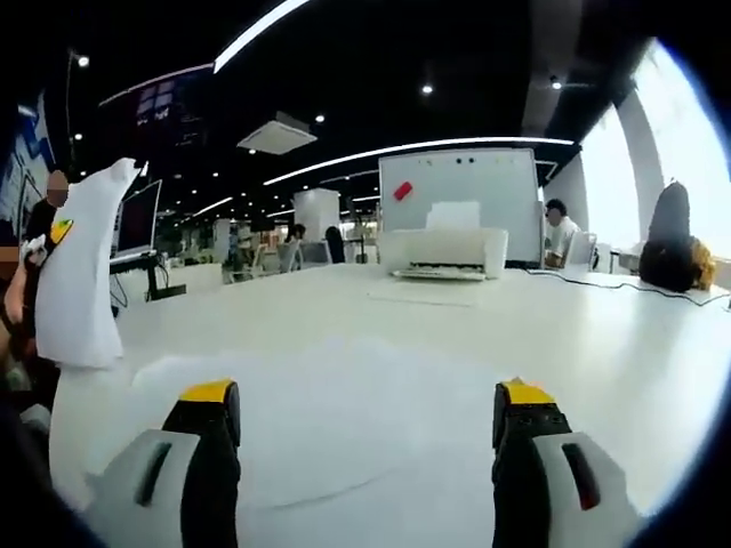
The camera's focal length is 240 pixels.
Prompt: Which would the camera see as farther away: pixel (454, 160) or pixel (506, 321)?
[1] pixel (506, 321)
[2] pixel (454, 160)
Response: [2]

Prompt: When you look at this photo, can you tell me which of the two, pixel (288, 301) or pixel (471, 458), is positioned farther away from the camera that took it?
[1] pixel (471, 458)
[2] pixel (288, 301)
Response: [2]

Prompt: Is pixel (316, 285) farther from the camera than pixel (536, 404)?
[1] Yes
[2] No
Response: [1]

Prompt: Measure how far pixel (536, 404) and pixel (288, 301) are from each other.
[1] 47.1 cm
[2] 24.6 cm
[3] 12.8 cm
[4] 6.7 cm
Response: [1]

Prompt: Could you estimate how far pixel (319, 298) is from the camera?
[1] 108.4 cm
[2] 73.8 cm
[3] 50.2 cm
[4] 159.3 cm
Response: [3]

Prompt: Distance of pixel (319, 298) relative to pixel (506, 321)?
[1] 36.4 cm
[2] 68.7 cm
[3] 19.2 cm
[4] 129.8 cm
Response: [1]

